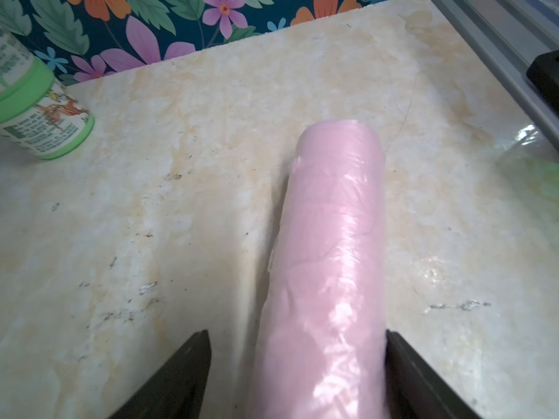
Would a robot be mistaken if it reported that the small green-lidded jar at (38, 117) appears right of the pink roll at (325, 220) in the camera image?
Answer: Yes
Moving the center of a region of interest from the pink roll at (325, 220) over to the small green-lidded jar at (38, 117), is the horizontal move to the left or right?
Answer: Left
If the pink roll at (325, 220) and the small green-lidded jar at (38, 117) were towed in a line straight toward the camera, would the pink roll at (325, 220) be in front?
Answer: Yes
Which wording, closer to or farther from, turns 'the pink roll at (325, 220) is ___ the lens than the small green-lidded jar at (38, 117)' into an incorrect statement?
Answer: Farther from
